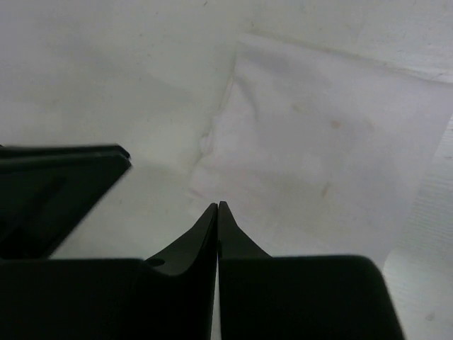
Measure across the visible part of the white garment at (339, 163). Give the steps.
Physical size ~ 18.0 cm
Edge pixels: (212, 125), (418, 187)
Apparent size = sqrt((418 - 212)**2 + (187 - 125)**2) = 215 px
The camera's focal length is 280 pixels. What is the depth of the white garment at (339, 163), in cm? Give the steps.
Distance = focal length * physical size / apparent size = 280 * 18.0 / 215 = 23.4 cm
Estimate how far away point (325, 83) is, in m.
0.229
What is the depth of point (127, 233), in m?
0.321
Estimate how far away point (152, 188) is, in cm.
30.4
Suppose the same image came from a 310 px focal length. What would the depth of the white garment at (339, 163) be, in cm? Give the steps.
Distance = focal length * physical size / apparent size = 310 * 18.0 / 215 = 26.0 cm
